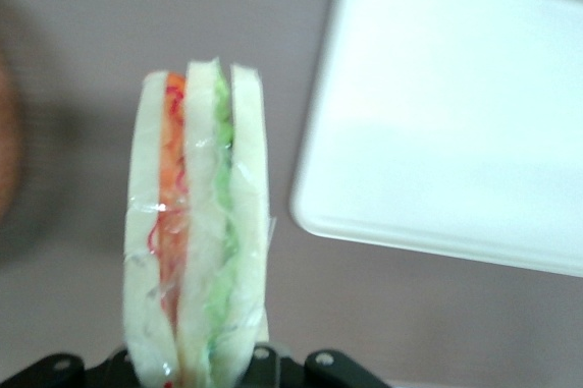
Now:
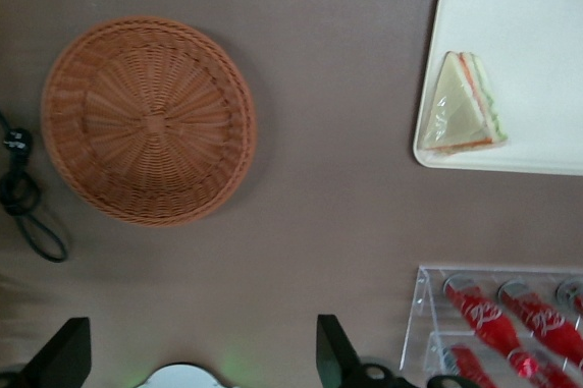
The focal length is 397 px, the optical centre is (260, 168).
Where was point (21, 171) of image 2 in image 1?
out of view
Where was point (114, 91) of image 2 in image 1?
out of view
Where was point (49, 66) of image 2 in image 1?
out of view
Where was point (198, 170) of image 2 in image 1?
out of view
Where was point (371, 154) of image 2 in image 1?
hidden
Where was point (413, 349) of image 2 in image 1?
out of view
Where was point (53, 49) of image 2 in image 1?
out of view
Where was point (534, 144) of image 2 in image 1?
[466, 213]
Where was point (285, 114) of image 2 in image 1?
[87, 125]
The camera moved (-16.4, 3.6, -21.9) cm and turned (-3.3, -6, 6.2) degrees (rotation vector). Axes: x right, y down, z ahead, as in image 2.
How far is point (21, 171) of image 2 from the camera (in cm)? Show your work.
Same point in image 1: out of view, so can't triangulate
Depth by eye ~ 60.7 cm
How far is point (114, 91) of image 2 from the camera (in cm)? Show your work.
Same point in image 1: out of view, so can't triangulate
Depth by eye ~ 57.3 cm
